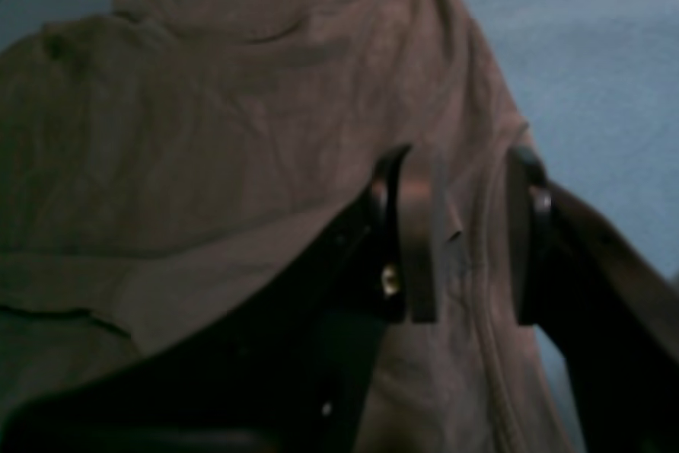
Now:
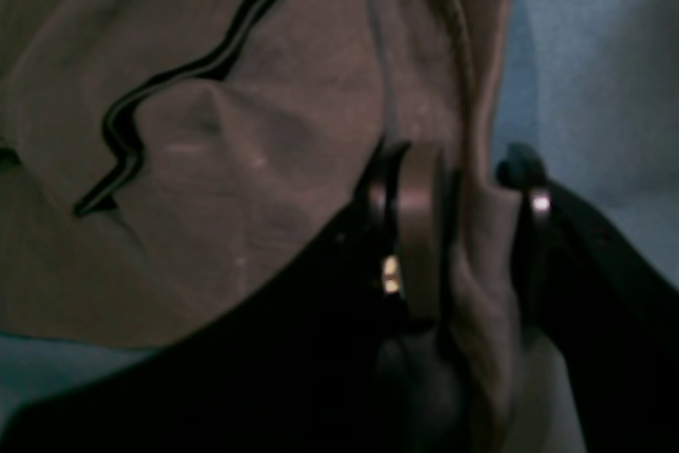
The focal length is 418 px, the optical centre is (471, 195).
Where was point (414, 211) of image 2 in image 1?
moved
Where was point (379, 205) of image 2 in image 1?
on the gripper
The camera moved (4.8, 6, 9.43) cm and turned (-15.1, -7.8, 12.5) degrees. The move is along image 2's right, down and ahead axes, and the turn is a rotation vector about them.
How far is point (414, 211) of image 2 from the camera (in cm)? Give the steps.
Match in image 1: it moved, so can't triangulate
Depth by eye ≈ 8.5 cm
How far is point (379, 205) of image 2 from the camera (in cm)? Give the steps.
Match in image 1: it moves with the camera, so can't triangulate
Depth by eye ≈ 8.6 cm
